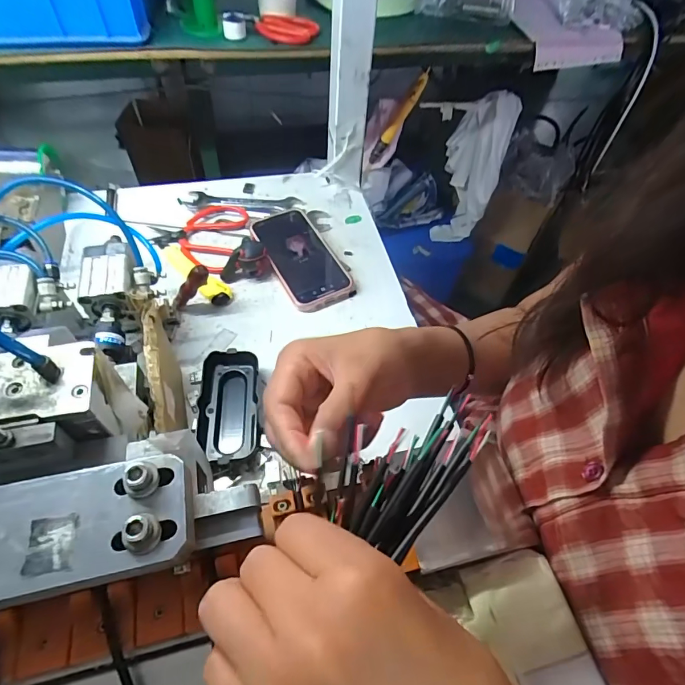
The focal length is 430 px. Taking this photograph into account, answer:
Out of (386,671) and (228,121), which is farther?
(228,121)

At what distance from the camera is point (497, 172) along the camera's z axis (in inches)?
37.27

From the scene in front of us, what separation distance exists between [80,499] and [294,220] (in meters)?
0.44

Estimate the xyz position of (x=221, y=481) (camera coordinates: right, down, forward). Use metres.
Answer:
(-0.104, 0.120, 0.369)

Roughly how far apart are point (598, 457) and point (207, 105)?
1.40 meters

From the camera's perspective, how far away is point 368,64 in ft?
1.63

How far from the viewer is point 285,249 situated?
1.703 feet

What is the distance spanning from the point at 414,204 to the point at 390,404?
87.5 centimetres

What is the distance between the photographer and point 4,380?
0.21 m

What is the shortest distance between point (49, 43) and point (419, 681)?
26.14 inches

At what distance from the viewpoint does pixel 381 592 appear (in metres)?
0.14

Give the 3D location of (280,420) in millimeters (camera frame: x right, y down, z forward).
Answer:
(-32, 40, 220)

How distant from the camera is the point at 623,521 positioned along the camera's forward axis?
0.705ft

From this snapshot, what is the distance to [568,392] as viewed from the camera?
26.2 cm

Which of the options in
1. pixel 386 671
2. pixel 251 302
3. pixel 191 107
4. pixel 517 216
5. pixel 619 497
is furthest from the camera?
pixel 191 107

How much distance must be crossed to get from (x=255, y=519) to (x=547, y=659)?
0.16 m

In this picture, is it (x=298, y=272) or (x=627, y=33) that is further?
(x=627, y=33)

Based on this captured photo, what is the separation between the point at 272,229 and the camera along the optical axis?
0.53 meters

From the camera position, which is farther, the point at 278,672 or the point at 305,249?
the point at 305,249

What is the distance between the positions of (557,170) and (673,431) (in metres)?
1.07

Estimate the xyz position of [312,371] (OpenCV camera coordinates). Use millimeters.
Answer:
(-17, 16, 245)

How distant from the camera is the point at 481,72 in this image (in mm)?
791

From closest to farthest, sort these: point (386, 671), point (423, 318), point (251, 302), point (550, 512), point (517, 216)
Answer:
point (386, 671) → point (550, 512) → point (251, 302) → point (423, 318) → point (517, 216)
